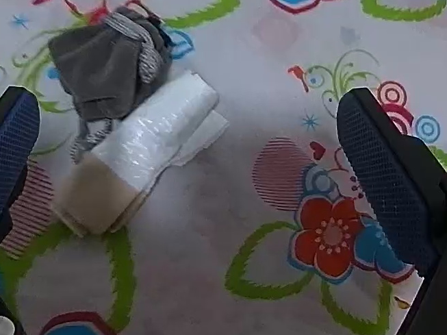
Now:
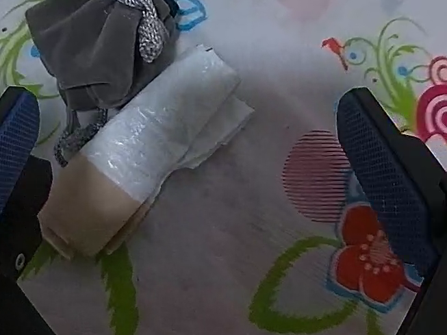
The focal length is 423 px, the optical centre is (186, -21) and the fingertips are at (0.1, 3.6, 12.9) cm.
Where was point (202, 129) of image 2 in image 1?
[189, 135]
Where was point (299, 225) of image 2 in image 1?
[266, 212]
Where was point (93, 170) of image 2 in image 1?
[101, 166]
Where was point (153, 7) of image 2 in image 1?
[151, 40]
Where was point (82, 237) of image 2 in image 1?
[92, 219]
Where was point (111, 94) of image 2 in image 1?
[117, 107]
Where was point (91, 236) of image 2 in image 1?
[99, 219]
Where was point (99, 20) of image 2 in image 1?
[108, 49]
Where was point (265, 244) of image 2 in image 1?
[238, 227]
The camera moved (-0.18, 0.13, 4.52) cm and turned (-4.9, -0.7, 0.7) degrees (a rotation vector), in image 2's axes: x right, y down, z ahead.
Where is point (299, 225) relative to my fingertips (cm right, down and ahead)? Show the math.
Match in image 1: (266, 212)
Lens distortion: large, but it has little effect on this depth
Without the rotation = (266, 212) rotated by (4.9, 0.7, -0.7) degrees = (270, 166)
Parallax in y = 166 − 225 = -59 px
Pixels from centre = 166 − (-21) = 187 px
Depth = (focal length × move down − pixels from centre × move ahead) ÷ parallax = (423 × 0.13 − 187 × 4.52) ÷ (-59) = (54.99 − 845.24) ÷ (-59) = -790.25 ÷ (-59) = 13.4 cm
Right of the camera ≈ 4.2 cm
Down from the camera ≈ 9.1 cm
From the fingertips = (right, down, depth) − fingertips = (4.2, 9.1, 13.4) − (0.1, 3.6, 12.9) = (4.1, 5.5, 0.5) cm
Between the fingers? no
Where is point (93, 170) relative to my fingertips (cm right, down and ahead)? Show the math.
Match in image 1: (101, 166)
Lens distortion: large, but it has little effect on this depth
Without the rotation = (101, 166) rotated by (4.9, 0.7, -0.7) degrees = (111, 125)
Parallax in y = 125 − 170 = -45 px
Pixels from centre = 125 − (-21) = 146 px
Depth = (focal length × move down − pixels from centre × move ahead) ÷ parallax = (423 × 0.13 − 146 × 4.52) ÷ (-45) = (54.99 − 659.92) ÷ (-45) = -604.93 ÷ (-45) = 13.4 cm
Right of the camera ≈ -3.3 cm
Down from the camera ≈ 6.7 cm
From the fingertips = (right, down, depth) − fingertips = (-3.3, 6.7, 13.4) − (0.1, 3.6, 12.9) = (-3.4, 3.1, 0.5) cm
Between the fingers? no
